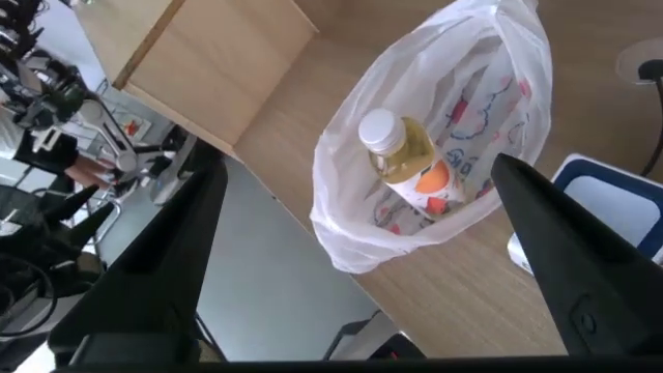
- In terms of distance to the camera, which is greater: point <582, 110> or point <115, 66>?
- point <115, 66>
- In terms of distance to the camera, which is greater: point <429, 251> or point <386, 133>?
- point <429, 251>
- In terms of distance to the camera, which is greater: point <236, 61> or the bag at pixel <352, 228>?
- point <236, 61>
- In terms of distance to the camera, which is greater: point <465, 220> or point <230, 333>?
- point <230, 333>
